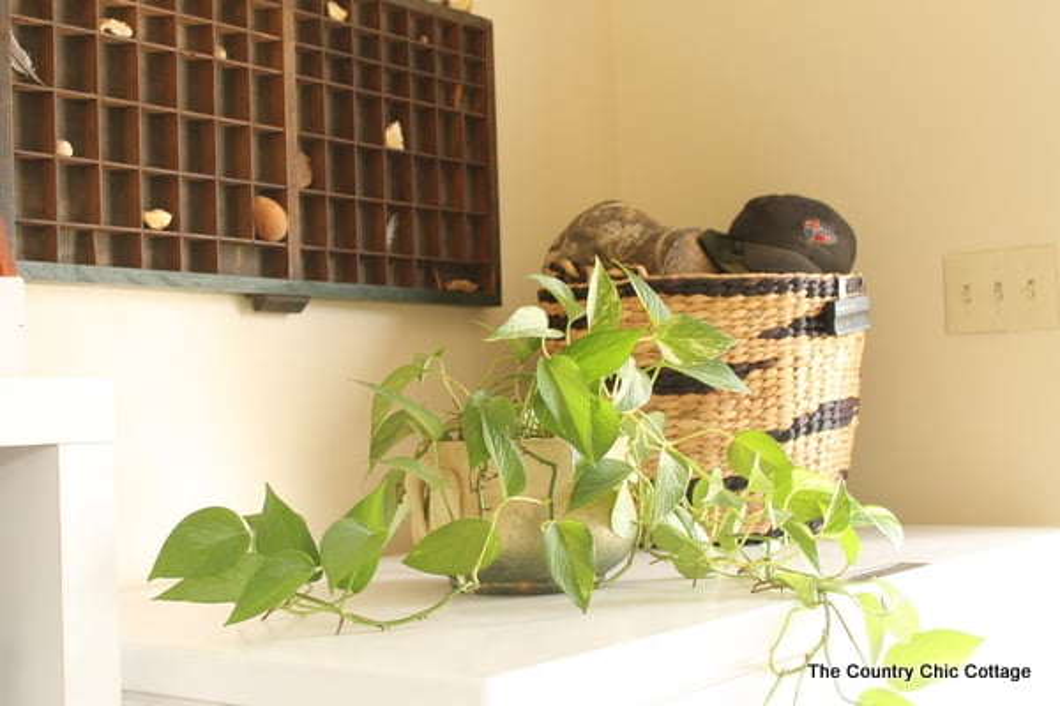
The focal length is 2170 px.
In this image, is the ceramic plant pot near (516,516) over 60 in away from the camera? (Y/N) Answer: Y.
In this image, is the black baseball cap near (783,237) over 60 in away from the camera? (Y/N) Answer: Y.
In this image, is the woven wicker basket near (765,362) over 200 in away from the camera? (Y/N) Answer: N.
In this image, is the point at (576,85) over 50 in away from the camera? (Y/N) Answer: Y.
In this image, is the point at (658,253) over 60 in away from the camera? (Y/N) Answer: Y.
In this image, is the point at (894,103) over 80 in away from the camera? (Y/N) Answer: Y.
